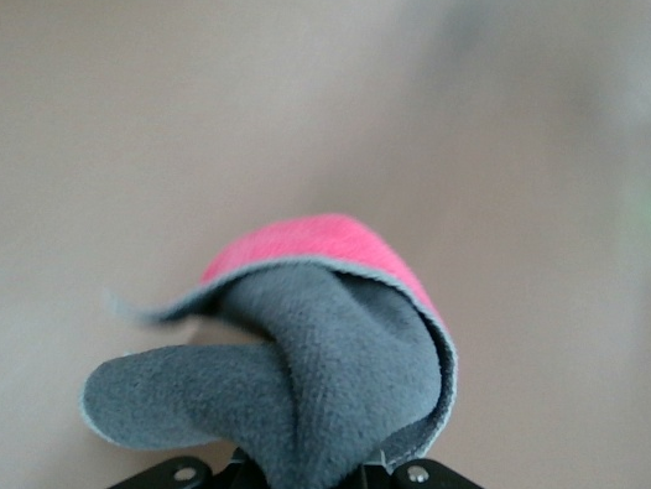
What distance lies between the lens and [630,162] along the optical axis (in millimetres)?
667

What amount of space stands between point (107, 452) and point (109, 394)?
0.16 meters

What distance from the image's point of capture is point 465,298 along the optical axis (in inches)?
17.45

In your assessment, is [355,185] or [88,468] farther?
[355,185]

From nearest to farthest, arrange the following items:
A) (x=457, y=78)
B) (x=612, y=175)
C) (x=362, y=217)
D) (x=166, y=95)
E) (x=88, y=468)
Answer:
(x=88, y=468) → (x=166, y=95) → (x=362, y=217) → (x=457, y=78) → (x=612, y=175)

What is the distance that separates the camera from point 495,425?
1.345ft

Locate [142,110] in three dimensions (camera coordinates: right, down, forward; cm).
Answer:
(-13.7, -10.1, 36.5)

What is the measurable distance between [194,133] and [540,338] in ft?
1.23

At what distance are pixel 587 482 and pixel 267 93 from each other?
459 mm

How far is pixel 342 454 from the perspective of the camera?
0.348 feet

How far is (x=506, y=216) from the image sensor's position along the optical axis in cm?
50.9

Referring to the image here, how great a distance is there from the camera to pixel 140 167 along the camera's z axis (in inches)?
13.75

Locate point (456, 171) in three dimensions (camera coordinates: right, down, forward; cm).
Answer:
(13.7, -7.7, 49.6)

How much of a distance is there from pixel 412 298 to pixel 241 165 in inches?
10.62

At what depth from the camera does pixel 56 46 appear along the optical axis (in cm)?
35.3

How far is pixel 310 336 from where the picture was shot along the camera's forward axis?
12.4cm

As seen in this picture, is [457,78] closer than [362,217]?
No

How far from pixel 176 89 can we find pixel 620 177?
0.59 m

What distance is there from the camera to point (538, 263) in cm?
50.6

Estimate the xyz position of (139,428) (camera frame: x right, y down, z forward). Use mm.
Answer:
(-56, 56, 147)

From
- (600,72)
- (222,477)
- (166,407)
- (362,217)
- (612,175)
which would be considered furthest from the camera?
(600,72)

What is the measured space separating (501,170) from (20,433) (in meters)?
0.49

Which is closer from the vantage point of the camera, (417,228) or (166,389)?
(166,389)
